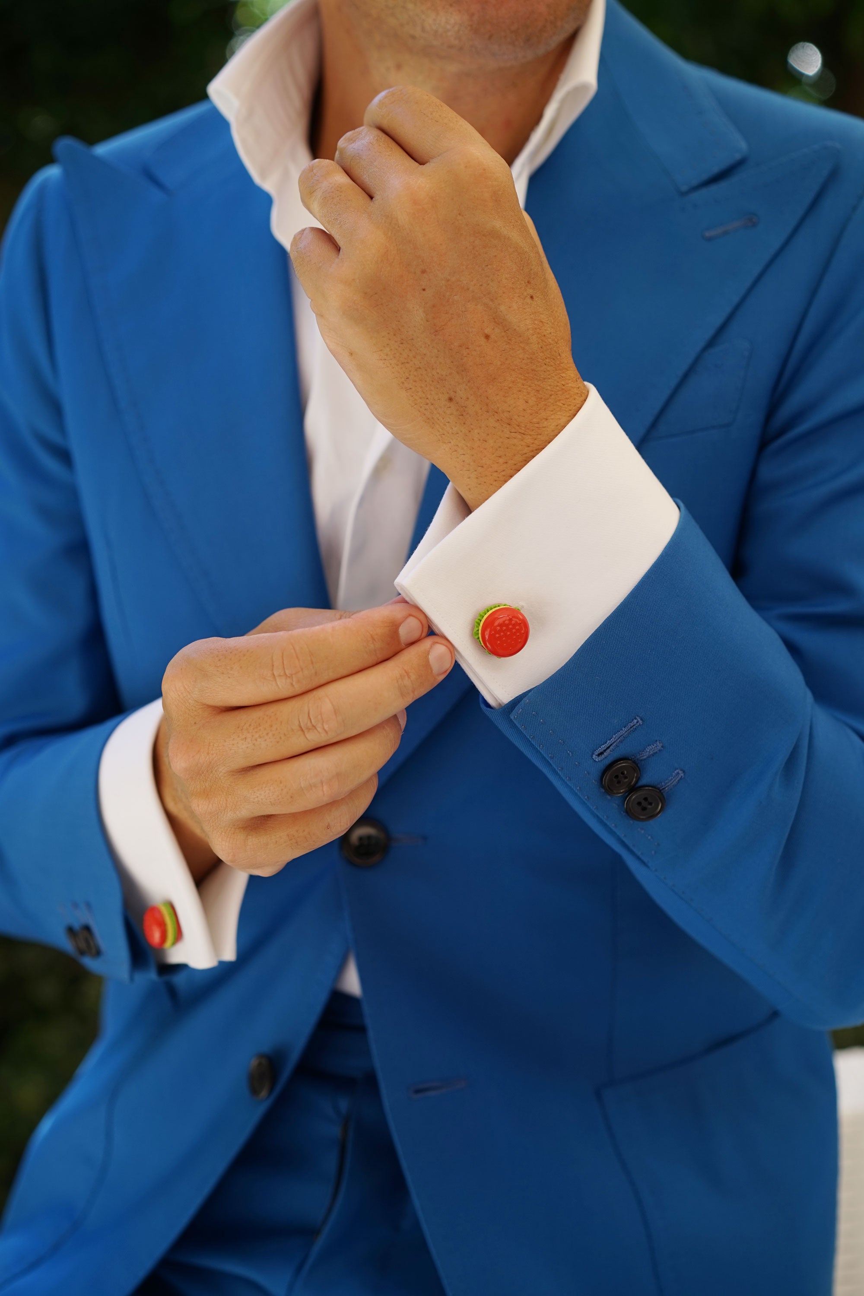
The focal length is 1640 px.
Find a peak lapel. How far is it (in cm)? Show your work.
Position in the image: (201, 363)
Edges: (158, 141), (263, 616)
Span in the image = √((263 - 158)² + (616 - 141)²) = 486 px
True span ≈ 22.8 cm
Depth = focal length × true span / span in the image = 1640 × 22.8 / 486 = 76.9 cm
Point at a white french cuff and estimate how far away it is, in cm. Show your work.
Position in the image: (543, 552)
Edges: (452, 643), (639, 454)
Span in the image = √((639 - 452)² + (643 - 454)²) = 266 px
True span ≈ 9.6 cm
Depth = focal length × true span / span in the image = 1640 × 9.6 / 266 = 59.2 cm
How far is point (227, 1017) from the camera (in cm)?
76.7
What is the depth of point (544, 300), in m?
0.573
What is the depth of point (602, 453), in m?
0.586
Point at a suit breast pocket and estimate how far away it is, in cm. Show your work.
Position in the image: (706, 393)
Edges: (659, 439), (749, 342)
Span in the image = √((749 - 659)² + (439 - 342)²) = 132 px
True span ≈ 5.7 cm
Depth = focal length × true span / span in the image = 1640 × 5.7 / 132 = 70.8 cm
